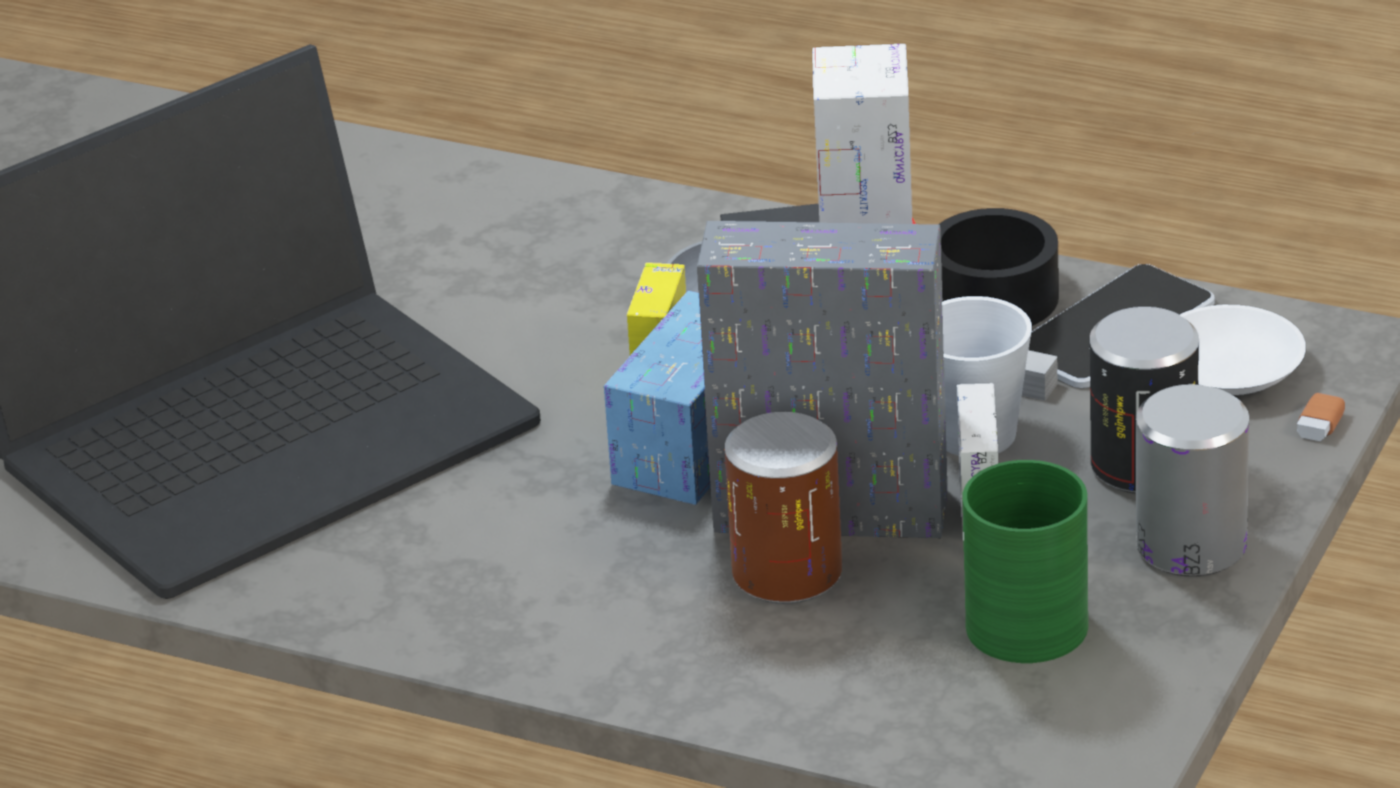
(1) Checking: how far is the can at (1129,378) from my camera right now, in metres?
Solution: 3.09 metres
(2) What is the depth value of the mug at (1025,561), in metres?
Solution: 2.95 metres
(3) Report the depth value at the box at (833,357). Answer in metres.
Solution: 3.04 metres
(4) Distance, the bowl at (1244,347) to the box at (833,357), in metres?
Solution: 0.38 metres
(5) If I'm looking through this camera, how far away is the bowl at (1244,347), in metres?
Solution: 3.28 metres
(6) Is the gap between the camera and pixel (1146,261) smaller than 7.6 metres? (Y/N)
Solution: Y
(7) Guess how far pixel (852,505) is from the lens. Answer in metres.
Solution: 3.11 metres
